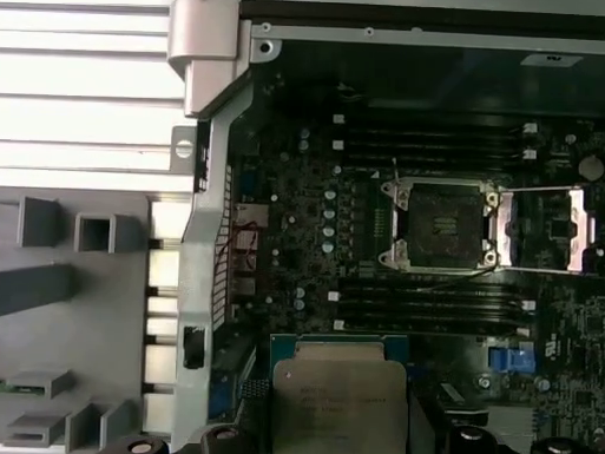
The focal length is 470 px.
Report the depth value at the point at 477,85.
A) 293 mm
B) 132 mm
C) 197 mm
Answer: A) 293 mm
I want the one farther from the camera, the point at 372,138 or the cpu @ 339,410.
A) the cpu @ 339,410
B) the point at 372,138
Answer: B) the point at 372,138
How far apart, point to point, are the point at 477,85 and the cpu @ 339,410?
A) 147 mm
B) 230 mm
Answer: B) 230 mm
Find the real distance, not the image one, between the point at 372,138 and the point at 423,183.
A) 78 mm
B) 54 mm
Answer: B) 54 mm
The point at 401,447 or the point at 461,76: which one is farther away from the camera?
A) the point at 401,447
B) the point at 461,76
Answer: B) the point at 461,76
